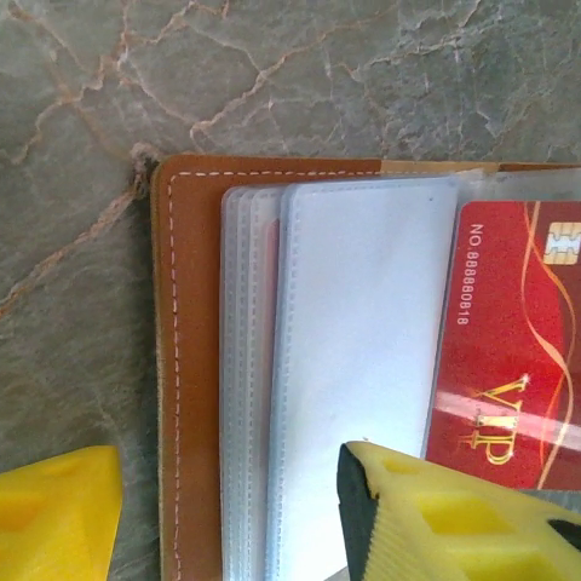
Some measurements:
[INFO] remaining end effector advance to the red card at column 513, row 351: 4 centimeters
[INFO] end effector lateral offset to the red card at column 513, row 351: 8 centimeters to the right
